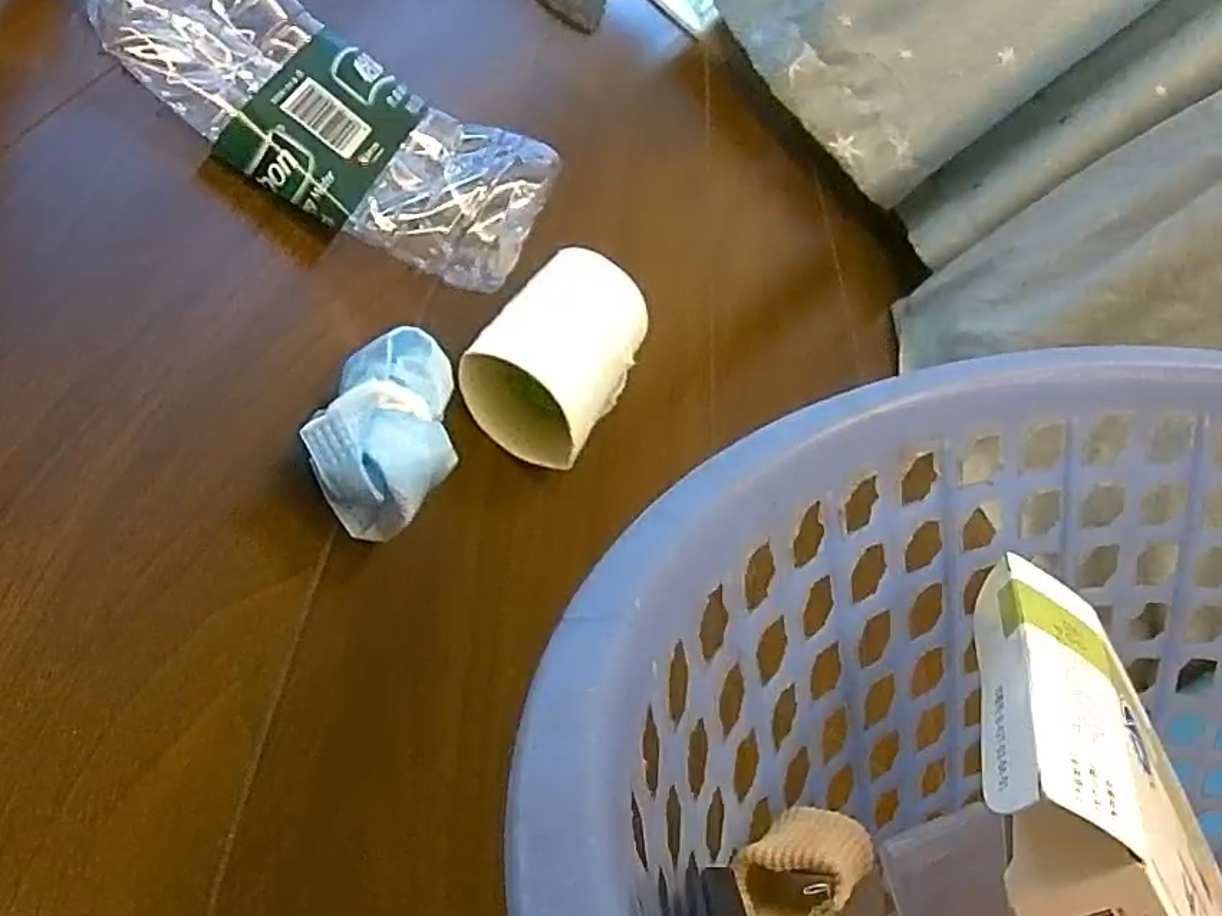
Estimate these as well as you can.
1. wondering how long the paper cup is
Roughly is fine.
88 millimetres
